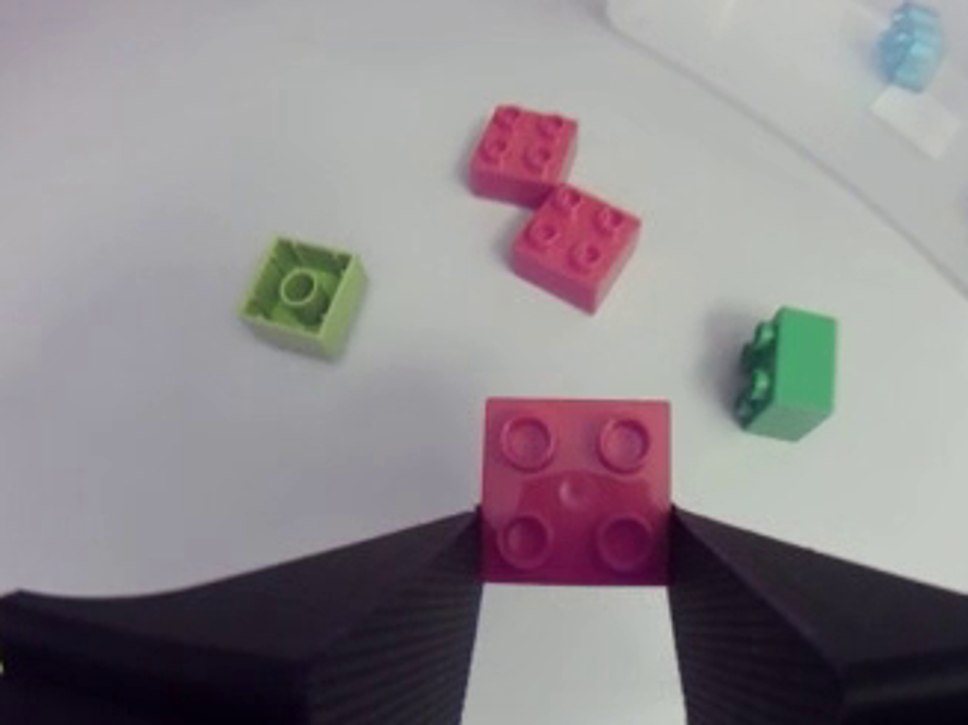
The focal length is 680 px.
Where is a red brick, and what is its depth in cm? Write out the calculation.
Pixel: (578, 483)
Edge pixels: (481, 491), (670, 491)
Size in pixels = 670 − 481 = 189 px
Actual size ≈ 3.0 cm
Depth = focal length × actual size / size in pixels = 680 × 3.0 / 189 = 10.8 cm
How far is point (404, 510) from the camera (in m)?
0.197
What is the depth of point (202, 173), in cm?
24.4
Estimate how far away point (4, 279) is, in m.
0.220
